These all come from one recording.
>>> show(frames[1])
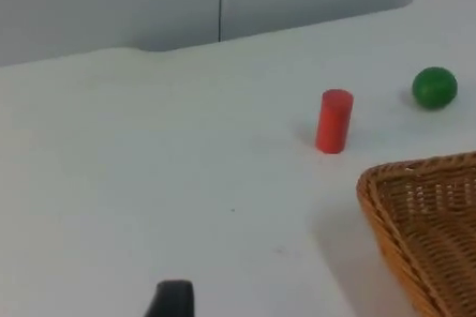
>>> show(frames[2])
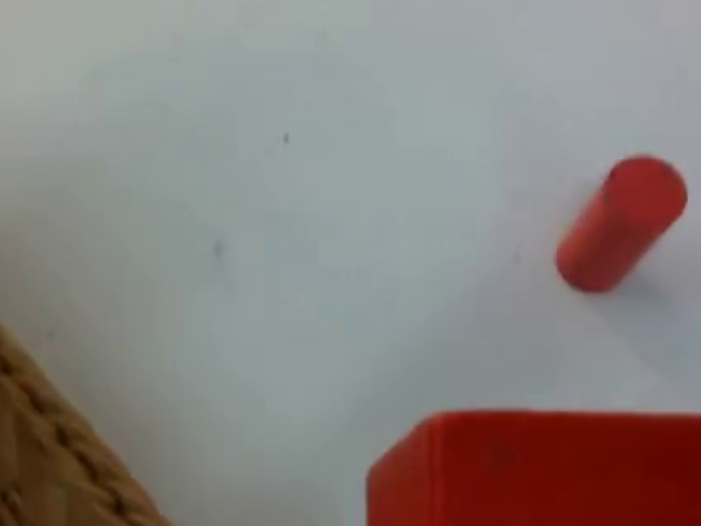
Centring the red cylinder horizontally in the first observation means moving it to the left.
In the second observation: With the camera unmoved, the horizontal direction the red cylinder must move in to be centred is left.
